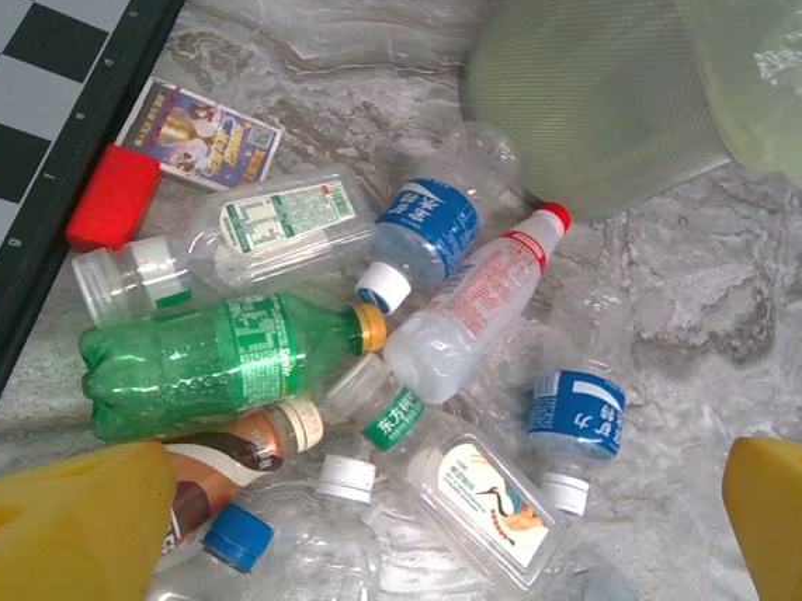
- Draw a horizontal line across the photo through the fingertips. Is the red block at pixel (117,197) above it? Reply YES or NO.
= YES
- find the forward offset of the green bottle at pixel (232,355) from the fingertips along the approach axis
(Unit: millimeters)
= 165
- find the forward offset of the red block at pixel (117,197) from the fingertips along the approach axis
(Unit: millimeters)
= 224
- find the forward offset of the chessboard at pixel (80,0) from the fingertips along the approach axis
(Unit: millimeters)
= 288
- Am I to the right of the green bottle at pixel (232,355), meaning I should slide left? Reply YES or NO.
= YES
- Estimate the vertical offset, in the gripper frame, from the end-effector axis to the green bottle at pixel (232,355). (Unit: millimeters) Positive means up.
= -92
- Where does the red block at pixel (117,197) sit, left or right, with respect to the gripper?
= left
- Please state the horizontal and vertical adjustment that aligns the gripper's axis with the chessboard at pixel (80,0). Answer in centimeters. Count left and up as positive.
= (21.7, 7.4)
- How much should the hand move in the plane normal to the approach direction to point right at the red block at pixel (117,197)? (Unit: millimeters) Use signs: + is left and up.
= (185, -27)
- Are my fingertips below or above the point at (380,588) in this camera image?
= above
